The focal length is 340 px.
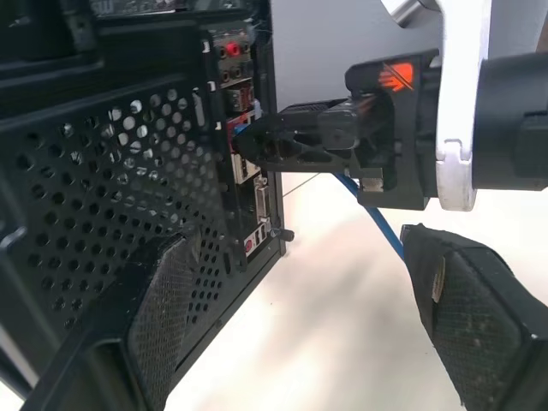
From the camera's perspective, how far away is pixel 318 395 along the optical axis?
0.19 metres

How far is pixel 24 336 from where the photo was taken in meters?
0.12

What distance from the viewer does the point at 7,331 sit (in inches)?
4.39

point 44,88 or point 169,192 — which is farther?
point 169,192

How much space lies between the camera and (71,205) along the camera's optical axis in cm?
12.0

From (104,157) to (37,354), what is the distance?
7.7cm

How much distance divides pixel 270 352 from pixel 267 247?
83 millimetres

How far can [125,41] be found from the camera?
12.6 centimetres

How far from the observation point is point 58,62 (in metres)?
0.11

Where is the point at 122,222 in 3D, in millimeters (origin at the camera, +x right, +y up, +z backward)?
(-64, -7, -142)

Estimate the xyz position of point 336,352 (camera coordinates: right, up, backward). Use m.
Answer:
(0.040, -0.093, -0.214)

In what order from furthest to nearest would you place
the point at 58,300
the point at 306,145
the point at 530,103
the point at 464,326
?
1. the point at 306,145
2. the point at 58,300
3. the point at 530,103
4. the point at 464,326

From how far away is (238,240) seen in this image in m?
0.23

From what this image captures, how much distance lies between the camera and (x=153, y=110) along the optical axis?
144mm

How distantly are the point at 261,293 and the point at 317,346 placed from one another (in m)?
0.06

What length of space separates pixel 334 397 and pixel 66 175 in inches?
6.93

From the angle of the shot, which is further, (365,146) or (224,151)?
(224,151)

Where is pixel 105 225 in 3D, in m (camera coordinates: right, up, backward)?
(-0.067, -0.008, -0.135)

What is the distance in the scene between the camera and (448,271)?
0.07 m

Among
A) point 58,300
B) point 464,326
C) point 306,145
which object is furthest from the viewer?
point 306,145

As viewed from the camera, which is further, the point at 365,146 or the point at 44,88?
the point at 365,146

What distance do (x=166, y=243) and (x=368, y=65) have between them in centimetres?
9.6

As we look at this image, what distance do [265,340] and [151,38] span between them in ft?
0.62
